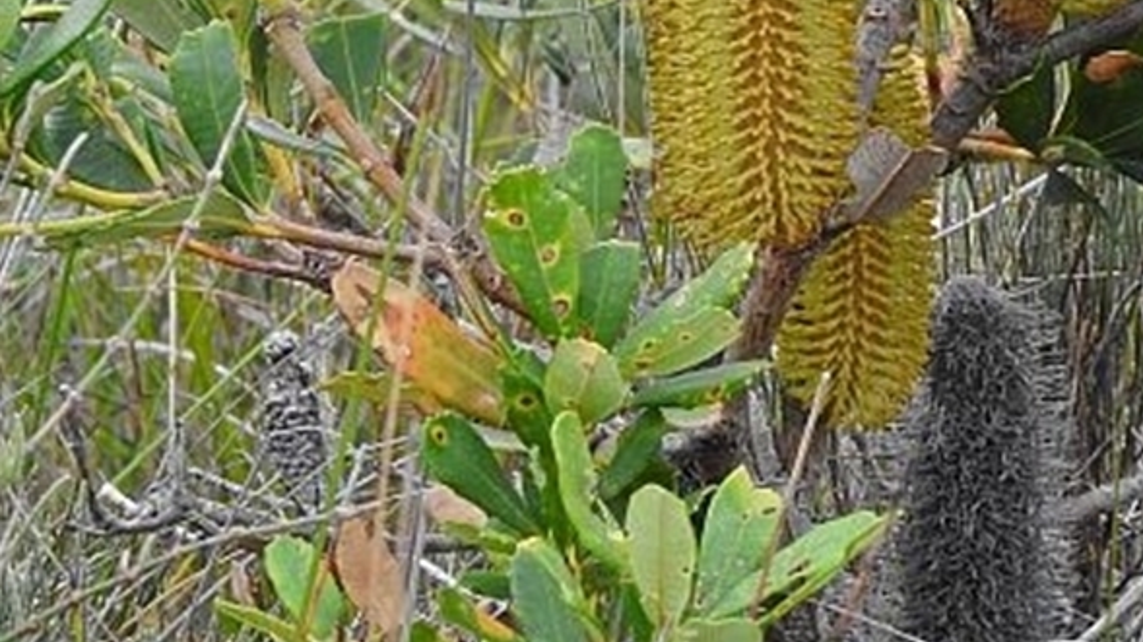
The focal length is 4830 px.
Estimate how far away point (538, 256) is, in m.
1.116
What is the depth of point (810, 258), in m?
1.154
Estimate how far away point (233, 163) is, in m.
1.162
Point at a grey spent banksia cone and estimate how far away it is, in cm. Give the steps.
Pixel: (293, 421)
Edge pixels: (280, 332), (307, 513)
Span in the image = sqrt((307 - 280)^2 + (513 - 332)^2) = 183 px
Real span ≈ 5.1 cm
Distance = focal length * real span / span in the image = 4830 * 5.1 / 183 = 134.6 cm
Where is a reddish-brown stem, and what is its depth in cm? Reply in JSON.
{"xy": [969, 113], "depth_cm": 119.5}
